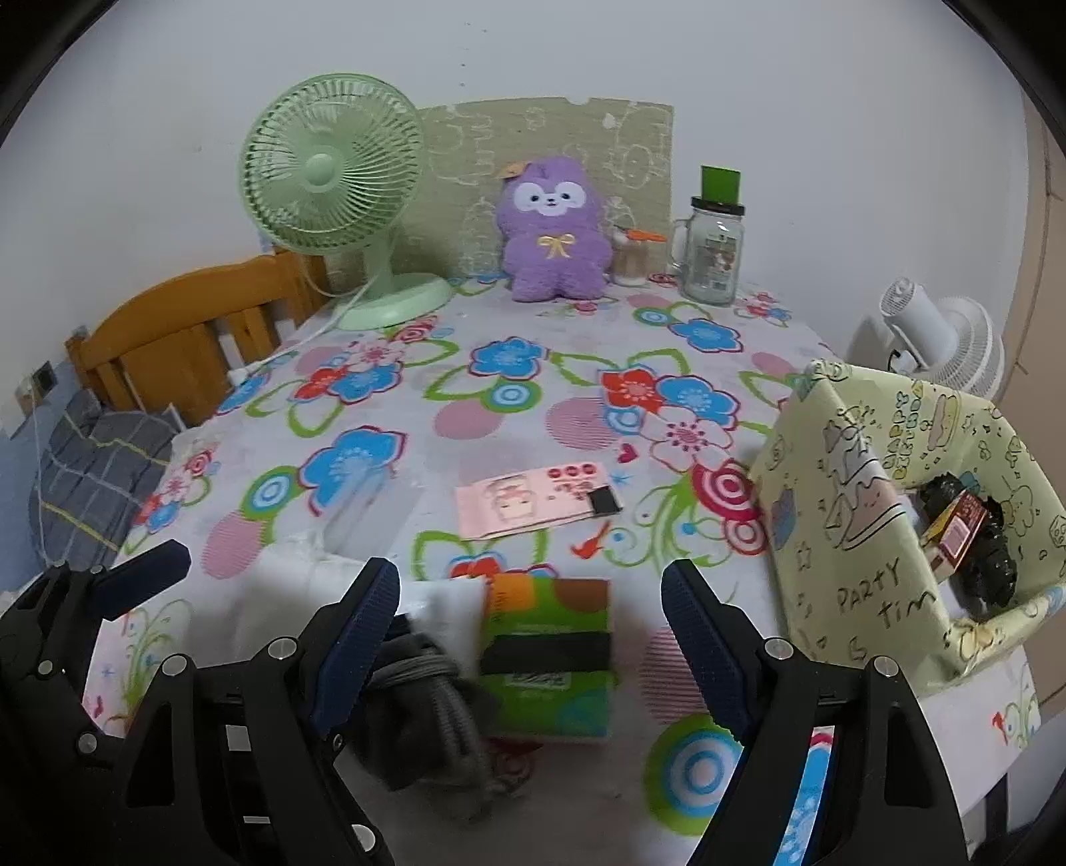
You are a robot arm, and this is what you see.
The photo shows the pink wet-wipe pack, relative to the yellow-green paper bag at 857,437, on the left.
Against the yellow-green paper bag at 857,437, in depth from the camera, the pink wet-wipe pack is farther.
